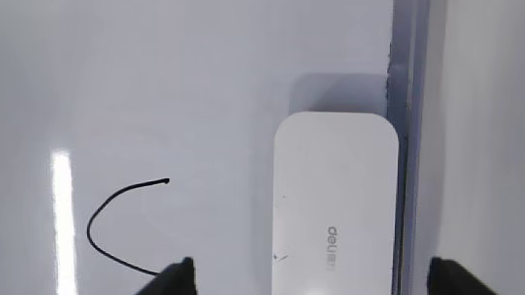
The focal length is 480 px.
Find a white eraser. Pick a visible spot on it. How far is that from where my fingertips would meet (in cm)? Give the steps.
Where the fingertips would meet: pixel (308, 292), depth ≈ 12.1 cm
White eraser: pixel (335, 160), depth ≈ 23.1 cm
Forward = object depth − fingertip depth = 23.1 − 12.1 = 11.0 cm
Right of the fingertips ≈ 1.2 cm
Down from the fingertips ≈ -4.1 cm
Distance = √(forward² + right² + down²) = √(11.0² + 1.2² + (-4.1)²) = 11.8 cm
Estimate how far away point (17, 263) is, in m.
0.29
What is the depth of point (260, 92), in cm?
25.8
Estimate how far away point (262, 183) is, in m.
0.27
